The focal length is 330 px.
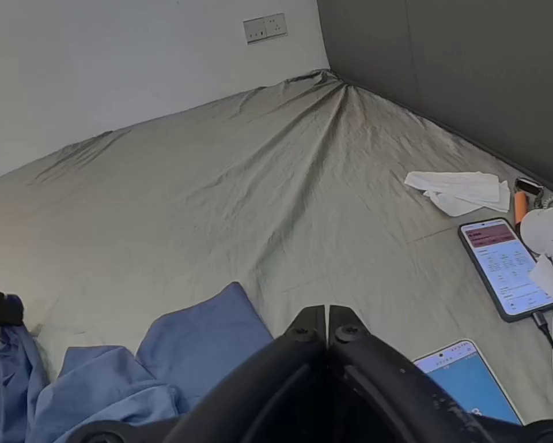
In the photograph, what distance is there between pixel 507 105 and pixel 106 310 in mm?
711

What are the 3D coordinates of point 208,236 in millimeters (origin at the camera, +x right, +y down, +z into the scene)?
(-114, 26, 545)

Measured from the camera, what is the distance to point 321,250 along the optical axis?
452mm

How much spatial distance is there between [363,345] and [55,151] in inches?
66.60

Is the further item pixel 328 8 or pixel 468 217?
pixel 328 8

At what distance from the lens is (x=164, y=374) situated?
0.344 m

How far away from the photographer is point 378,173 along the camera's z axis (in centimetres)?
57.2

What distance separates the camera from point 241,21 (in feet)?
3.870

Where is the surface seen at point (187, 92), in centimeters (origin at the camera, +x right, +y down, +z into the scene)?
(-39.9, -53.6, 131.0)

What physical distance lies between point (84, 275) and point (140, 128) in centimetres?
88.6

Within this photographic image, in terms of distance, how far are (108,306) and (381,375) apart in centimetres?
49.0

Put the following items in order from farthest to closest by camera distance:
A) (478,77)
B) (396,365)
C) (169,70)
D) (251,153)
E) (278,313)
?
(169,70) > (251,153) > (478,77) > (278,313) > (396,365)

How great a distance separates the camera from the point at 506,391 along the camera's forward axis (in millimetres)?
226

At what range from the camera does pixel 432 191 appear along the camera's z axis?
46.3 centimetres

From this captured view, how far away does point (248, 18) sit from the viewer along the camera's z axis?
117.7cm

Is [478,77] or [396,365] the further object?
[478,77]

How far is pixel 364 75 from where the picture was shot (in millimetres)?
950

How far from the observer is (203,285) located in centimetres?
45.5

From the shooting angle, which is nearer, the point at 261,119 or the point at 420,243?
the point at 420,243

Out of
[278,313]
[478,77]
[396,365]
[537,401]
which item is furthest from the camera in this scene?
[478,77]

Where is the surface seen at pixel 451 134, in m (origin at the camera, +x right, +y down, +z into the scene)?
(0.375, -0.180, 0.614)

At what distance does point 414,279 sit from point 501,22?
0.410 meters

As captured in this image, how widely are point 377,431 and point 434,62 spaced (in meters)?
0.697
